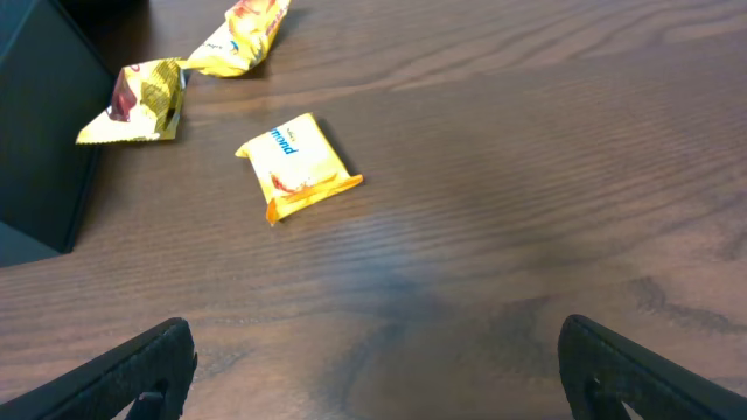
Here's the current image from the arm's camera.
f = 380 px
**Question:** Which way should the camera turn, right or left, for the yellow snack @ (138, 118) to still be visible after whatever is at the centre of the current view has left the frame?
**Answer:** Left

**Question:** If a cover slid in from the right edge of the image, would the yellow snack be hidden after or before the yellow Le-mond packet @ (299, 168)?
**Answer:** After

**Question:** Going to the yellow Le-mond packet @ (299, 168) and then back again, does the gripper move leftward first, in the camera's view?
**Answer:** Yes

